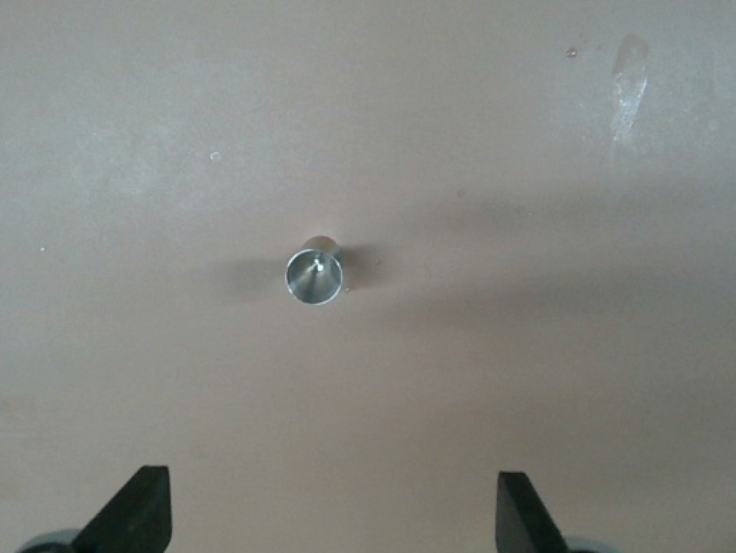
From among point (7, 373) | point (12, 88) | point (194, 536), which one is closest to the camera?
point (12, 88)

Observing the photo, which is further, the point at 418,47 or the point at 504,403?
the point at 504,403

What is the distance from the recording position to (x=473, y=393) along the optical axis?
0.618m

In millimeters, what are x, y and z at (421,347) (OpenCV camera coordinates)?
(59, 78, 606)

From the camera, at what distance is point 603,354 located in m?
0.615

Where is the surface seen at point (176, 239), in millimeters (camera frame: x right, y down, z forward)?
(-198, -38, 575)

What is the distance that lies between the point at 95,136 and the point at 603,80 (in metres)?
0.513

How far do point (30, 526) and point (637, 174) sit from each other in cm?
78.1

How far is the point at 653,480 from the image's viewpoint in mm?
645

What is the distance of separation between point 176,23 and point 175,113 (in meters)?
0.084

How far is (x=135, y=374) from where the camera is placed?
0.600m

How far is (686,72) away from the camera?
1.847ft

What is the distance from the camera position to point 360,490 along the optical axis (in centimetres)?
63.4

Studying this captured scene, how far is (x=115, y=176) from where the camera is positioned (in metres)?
0.562

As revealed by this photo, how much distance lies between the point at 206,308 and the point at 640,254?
469 mm

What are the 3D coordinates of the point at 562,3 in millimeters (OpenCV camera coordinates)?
(190, -268, 547)

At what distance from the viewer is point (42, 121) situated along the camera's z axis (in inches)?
21.65

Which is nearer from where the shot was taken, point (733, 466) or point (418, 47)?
point (418, 47)

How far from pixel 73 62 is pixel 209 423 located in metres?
0.394

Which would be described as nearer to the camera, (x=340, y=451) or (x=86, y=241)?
(x=86, y=241)

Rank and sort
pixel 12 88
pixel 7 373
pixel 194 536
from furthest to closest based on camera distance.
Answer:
pixel 194 536, pixel 7 373, pixel 12 88

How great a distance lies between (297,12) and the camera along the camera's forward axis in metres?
0.540

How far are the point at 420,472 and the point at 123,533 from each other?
54.9 cm
